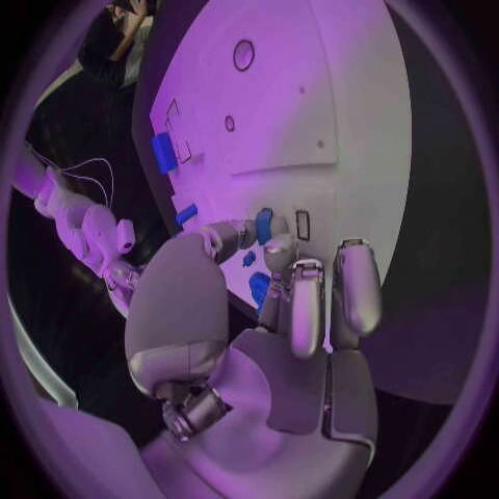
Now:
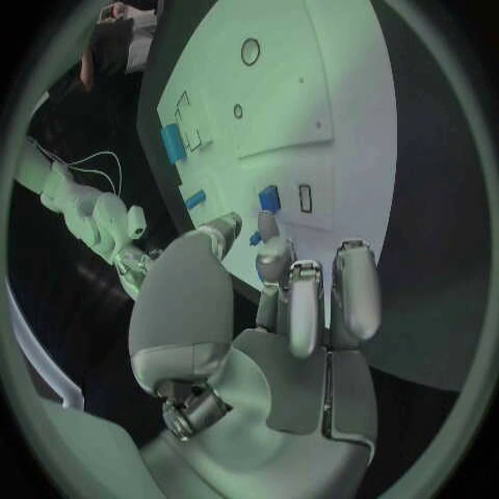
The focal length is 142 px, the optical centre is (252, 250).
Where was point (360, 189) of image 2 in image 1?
[364, 219]
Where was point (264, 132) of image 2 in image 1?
[258, 149]
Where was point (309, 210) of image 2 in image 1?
[306, 238]
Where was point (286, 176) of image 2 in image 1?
[282, 199]
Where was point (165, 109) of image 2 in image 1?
[157, 117]
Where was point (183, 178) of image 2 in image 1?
[175, 189]
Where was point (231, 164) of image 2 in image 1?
[223, 181]
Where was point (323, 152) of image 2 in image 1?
[325, 175]
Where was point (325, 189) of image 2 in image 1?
[326, 217]
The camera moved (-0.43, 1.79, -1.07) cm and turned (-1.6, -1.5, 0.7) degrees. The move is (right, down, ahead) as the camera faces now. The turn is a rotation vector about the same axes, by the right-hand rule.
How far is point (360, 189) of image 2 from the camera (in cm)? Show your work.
Same point in image 1: (364, 219)
Lens distortion: too large to triangulate
Depth by eye ≈ 8.9 cm
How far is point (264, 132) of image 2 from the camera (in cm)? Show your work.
Same point in image 1: (258, 149)
Lens distortion: too large to triangulate
Depth by eye ≈ 11.4 cm
